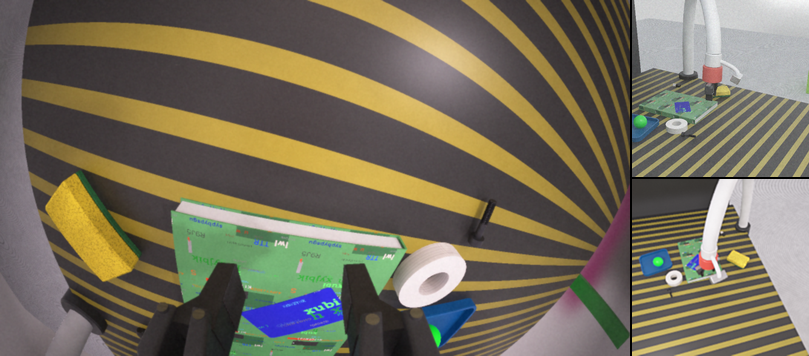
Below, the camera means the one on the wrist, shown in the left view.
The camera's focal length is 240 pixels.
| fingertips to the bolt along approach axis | 7.0 centimetres |
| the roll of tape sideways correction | right 10.3 centimetres |
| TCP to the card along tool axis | 5.3 centimetres |
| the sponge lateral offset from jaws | left 16.2 centimetres |
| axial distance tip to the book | 5.0 centimetres |
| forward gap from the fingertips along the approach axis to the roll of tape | 5.8 centimetres |
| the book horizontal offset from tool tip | left 1.5 centimetres |
